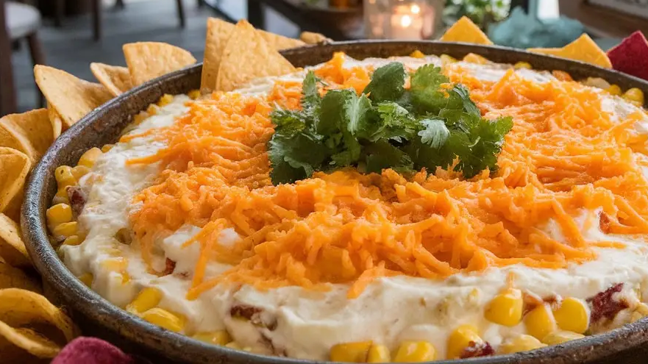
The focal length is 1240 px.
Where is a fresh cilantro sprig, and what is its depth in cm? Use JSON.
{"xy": [385, 128], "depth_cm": 49.8}
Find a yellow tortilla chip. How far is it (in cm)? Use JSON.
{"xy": [26, 312], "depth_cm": 42.8}
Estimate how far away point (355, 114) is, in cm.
49.8
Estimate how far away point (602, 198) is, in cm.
47.0
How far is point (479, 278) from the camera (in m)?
0.435
